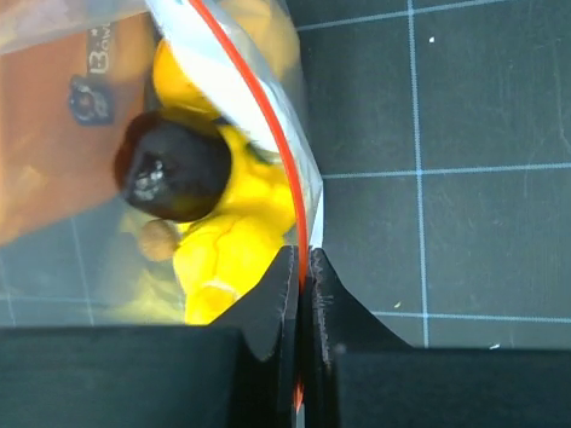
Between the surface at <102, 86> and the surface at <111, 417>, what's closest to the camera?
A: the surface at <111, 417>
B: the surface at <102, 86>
A
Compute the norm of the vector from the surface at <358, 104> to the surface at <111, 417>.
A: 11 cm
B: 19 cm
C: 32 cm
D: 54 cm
C
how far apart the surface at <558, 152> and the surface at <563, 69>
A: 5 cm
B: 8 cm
A
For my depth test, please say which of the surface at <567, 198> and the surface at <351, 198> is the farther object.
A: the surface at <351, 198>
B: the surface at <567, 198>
A
